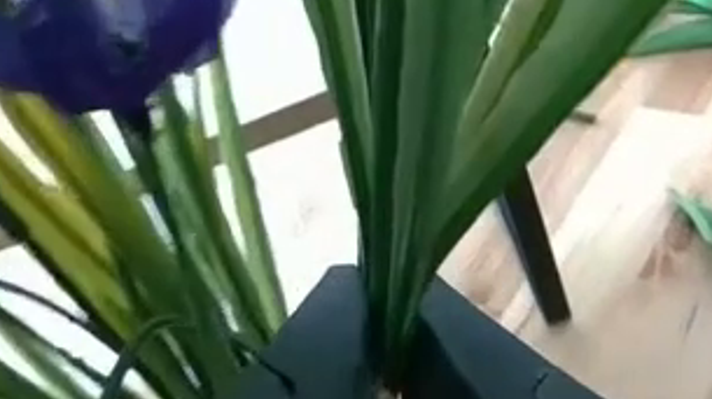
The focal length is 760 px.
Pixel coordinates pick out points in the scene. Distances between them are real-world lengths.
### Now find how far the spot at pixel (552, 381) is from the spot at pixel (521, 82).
about 3.2 centimeters

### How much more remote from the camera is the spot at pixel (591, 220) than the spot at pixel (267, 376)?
about 29.0 centimeters

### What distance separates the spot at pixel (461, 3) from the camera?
about 8.0 centimeters

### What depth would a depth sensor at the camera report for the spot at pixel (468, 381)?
about 7.6 centimeters

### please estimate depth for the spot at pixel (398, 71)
about 8.2 centimeters

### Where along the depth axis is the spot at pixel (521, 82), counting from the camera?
about 8.4 centimeters

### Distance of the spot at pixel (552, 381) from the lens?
about 7.4 centimeters

